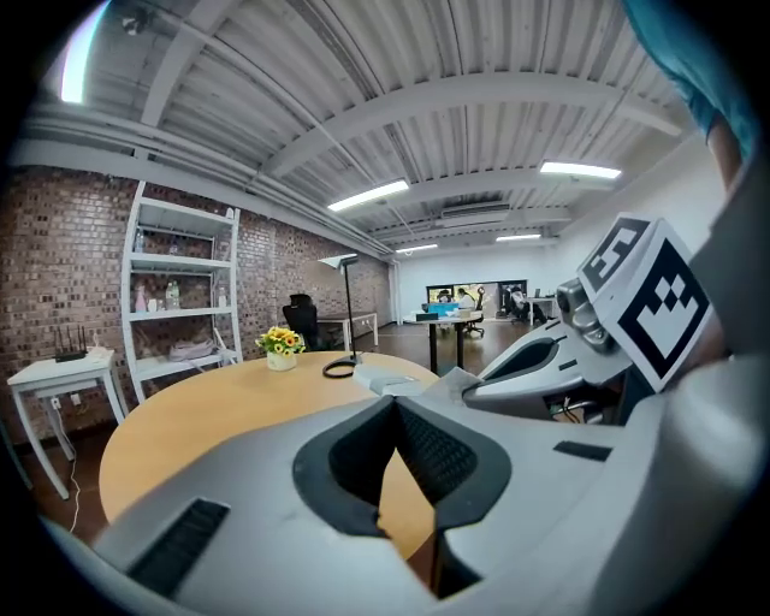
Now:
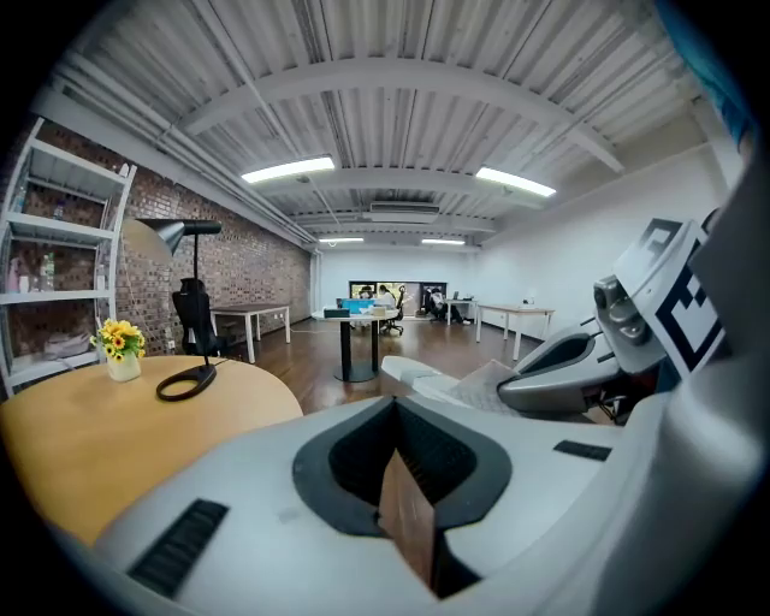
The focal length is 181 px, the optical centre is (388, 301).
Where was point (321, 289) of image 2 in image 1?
[401, 296]
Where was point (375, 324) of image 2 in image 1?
[460, 326]
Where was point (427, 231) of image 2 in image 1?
[500, 228]
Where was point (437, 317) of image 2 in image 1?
[518, 317]
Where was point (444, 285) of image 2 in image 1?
[524, 283]
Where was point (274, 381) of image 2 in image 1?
[410, 366]
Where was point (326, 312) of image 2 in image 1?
[417, 316]
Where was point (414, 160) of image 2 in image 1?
[477, 164]
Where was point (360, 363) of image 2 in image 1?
[444, 364]
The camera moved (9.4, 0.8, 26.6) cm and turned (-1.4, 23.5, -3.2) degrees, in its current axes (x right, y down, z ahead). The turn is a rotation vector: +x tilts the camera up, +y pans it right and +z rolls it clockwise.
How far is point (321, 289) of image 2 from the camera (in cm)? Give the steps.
Same point in image 1: (401, 296)
Lens distortion: small
Corrected for the turn = (401, 296) rotated by (1.4, -23.5, 3.2) degrees = (325, 290)
Parallax in x = 325 - 321 = 4 px, too small to triangulate
Depth ≈ 607.2 cm
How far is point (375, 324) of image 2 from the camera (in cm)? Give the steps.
Same point in image 1: (460, 326)
Lens distortion: small
Corrected for the turn = (460, 326) rotated by (1.4, -23.5, 3.2) degrees = (381, 322)
Parallax in x = 381 - 375 = 6 px, too small to triangulate
Depth ≈ 217.1 cm
